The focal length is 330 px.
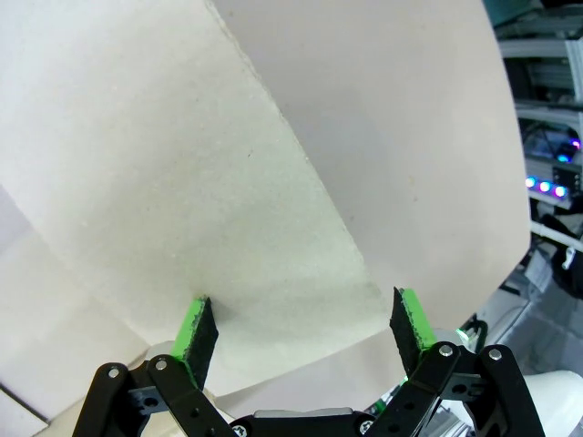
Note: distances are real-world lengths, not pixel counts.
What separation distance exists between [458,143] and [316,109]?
181 millimetres

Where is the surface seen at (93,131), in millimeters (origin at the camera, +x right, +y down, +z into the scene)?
(-70, -33, 99)

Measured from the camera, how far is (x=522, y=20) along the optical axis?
1.134 metres

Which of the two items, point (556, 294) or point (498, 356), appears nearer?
point (498, 356)

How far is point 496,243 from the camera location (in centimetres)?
42.2

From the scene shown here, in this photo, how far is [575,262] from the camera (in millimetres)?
1394

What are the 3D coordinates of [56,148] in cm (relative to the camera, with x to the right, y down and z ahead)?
(-8.7, -2.8, 9.8)

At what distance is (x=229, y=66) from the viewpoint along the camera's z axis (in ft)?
0.320

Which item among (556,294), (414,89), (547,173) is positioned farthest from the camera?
(556,294)

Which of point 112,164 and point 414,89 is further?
point 414,89

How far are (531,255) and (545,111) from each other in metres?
0.716

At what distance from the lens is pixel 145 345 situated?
10.41 inches

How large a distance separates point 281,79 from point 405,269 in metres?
0.243

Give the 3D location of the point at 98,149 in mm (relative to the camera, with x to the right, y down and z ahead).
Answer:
(-69, -27, 103)

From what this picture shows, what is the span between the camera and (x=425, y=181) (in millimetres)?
330

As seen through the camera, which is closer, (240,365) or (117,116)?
(117,116)

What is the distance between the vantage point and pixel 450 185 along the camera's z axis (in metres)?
0.346

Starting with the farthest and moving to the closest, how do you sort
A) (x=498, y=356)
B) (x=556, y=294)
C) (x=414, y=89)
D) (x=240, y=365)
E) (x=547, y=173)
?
1. (x=556, y=294)
2. (x=547, y=173)
3. (x=414, y=89)
4. (x=240, y=365)
5. (x=498, y=356)

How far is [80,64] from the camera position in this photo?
0.087 meters

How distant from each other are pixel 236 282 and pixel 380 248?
22.3 centimetres

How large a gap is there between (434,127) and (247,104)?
27.1 cm

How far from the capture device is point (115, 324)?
0.249 metres
